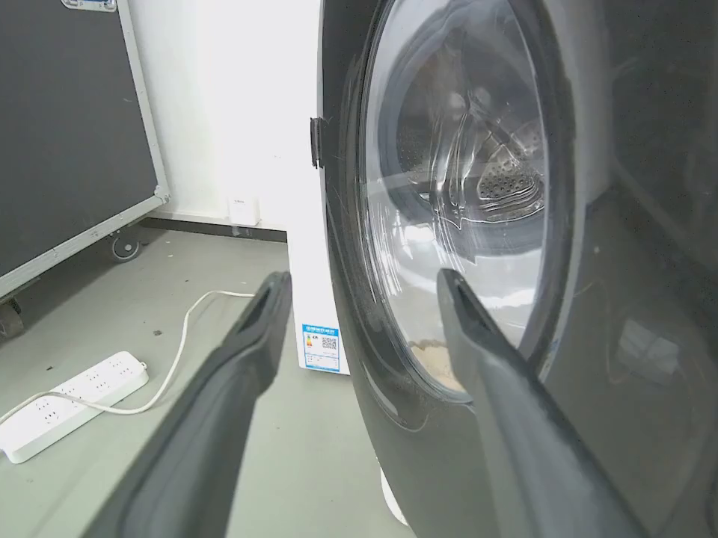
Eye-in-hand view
the camera and the surface at (191, 249) less than 2.6 meters apart? Reply YES or NO. YES
If I'm looking through this camera, how far away is the surface at (49, 409)? 0.652 meters
how far between the surface at (75, 341) and the surface at (333, 453) 0.668 meters
In this picture, how far from the camera is the surface at (149, 375)? 0.760 meters
What's the distance to the surface at (312, 349) from the camera position? 0.692 meters
the camera and the surface at (130, 109) more than 0.7 meters apart? Reply YES or NO. YES
Depth check: is the surface at (333, 453) in front of the surface at (75, 341) from the camera's point of view? Reply YES or NO. YES
